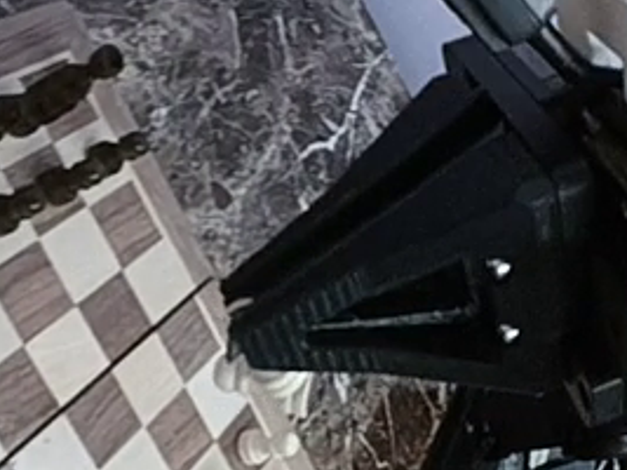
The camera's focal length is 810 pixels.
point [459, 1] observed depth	14 centimeters
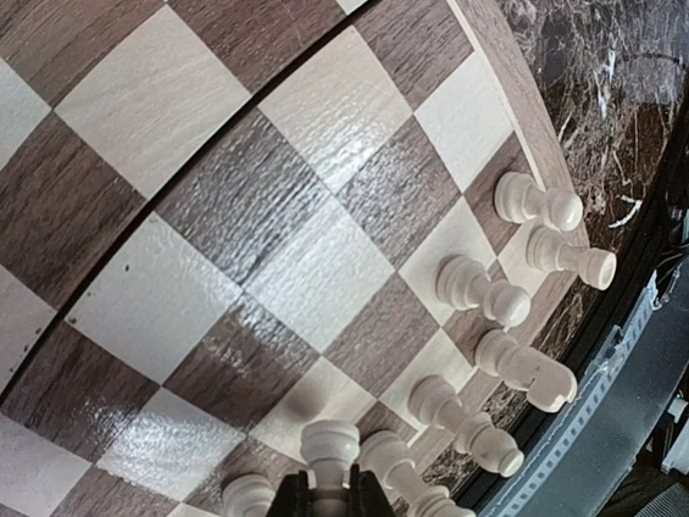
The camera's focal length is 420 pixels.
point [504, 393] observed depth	21 centimeters
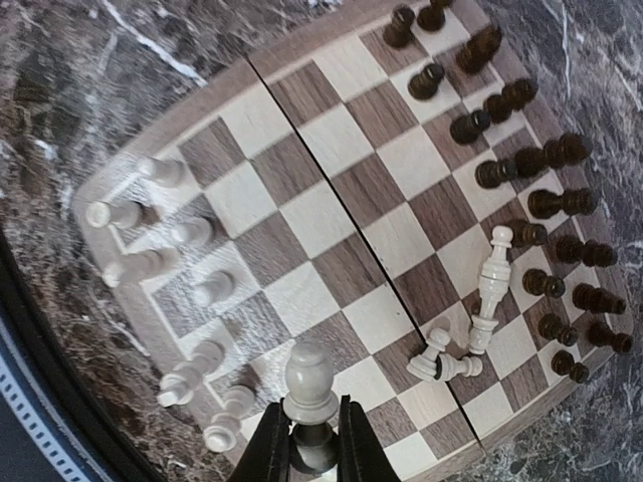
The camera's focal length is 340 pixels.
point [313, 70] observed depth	17 centimeters
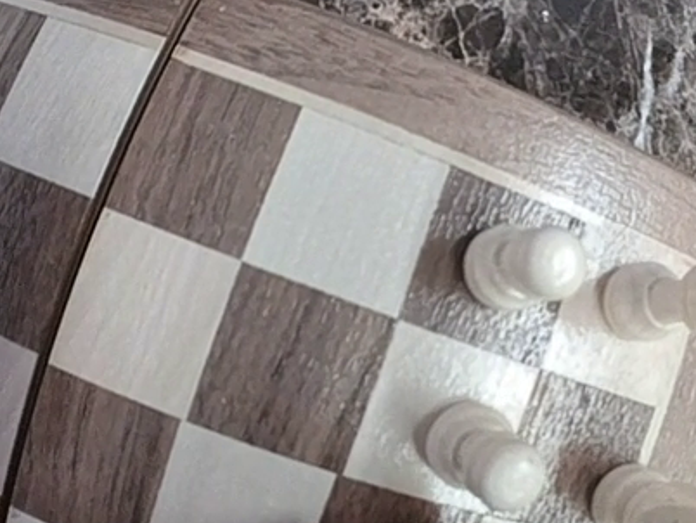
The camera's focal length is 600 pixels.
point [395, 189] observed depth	11 centimeters
